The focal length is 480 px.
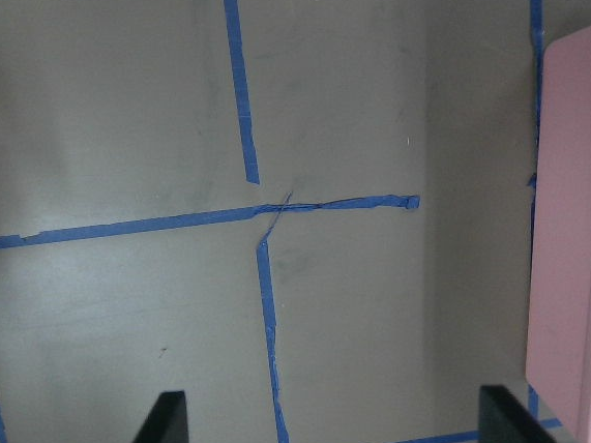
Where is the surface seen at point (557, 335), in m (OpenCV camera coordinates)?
(0.209, 0.092, 0.383)

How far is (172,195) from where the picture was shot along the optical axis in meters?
0.382

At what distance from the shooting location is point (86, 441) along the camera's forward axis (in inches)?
16.49

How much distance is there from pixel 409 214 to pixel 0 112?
0.328 meters

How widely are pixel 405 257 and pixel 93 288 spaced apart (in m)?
0.260

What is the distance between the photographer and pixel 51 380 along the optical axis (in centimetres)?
40.5

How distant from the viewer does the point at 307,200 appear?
1.285ft

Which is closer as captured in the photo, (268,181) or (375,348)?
(268,181)

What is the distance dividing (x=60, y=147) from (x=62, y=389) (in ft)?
0.674

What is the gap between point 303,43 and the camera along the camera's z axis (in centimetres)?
36.7

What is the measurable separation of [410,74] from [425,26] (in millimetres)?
37

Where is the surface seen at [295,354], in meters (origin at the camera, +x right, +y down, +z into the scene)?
(0.000, 0.116, 0.418)

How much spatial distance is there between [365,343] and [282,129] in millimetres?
198

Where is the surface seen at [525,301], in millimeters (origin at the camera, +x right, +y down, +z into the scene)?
(204, 71, 427)

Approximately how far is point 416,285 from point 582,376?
137mm

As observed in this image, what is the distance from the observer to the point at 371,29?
1.211ft

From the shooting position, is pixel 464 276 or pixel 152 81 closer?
pixel 152 81

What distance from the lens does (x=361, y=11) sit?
36.6 centimetres

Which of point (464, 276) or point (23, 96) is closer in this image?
point (23, 96)

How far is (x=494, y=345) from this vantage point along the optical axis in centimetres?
43.3

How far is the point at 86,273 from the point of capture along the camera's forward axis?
1.275 ft
